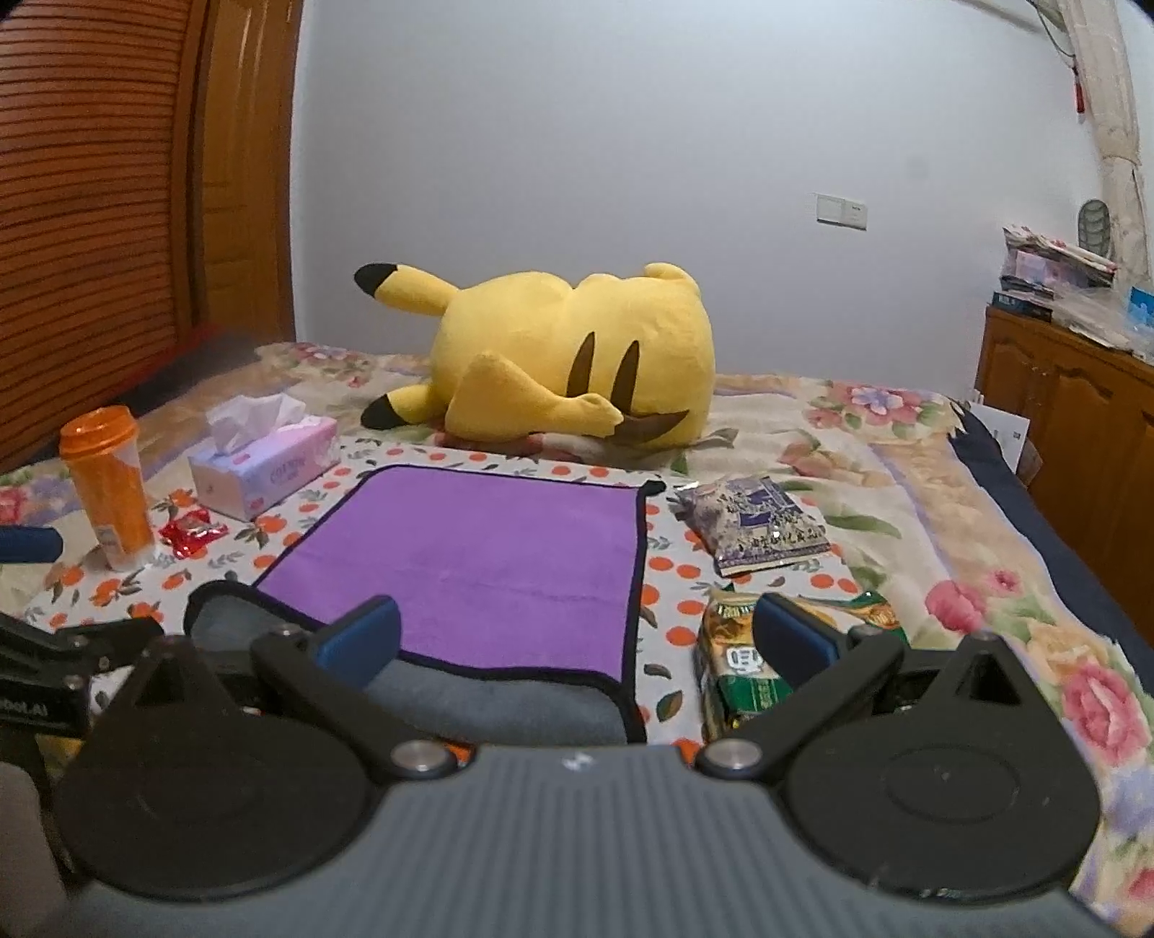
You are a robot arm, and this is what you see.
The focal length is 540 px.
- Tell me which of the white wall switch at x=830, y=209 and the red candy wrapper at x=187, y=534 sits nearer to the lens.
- The red candy wrapper
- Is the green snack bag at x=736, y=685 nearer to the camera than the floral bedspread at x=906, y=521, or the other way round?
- The green snack bag
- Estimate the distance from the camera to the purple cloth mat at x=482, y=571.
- 16.0 inches
